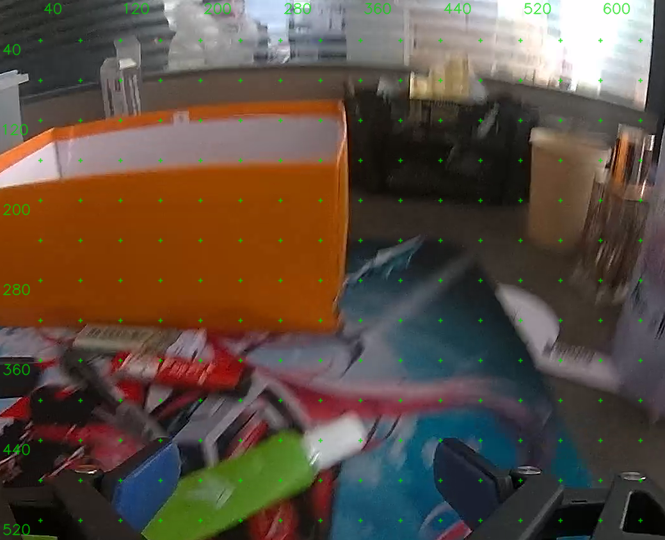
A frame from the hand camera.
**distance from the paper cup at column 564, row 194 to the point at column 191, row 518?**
~37.1cm

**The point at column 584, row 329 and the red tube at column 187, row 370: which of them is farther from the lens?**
The point at column 584, row 329

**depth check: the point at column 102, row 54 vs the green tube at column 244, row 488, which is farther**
The point at column 102, row 54

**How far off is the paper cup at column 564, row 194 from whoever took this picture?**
~37.4cm

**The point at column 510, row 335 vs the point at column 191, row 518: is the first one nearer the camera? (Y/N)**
N

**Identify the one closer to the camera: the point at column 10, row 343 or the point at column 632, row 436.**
The point at column 632, row 436

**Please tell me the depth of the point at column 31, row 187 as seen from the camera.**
~23.1cm

